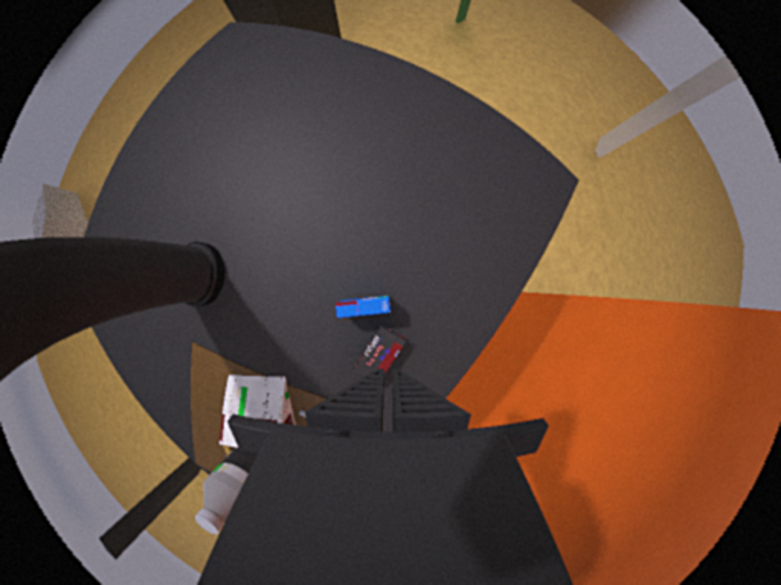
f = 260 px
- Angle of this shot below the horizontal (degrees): 88°
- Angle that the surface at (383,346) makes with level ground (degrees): 0°
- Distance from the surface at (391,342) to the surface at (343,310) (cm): 6.5 cm
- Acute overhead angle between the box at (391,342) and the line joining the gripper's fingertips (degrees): 59°
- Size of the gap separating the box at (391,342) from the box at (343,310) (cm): 1.7 cm
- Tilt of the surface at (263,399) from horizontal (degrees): 39°
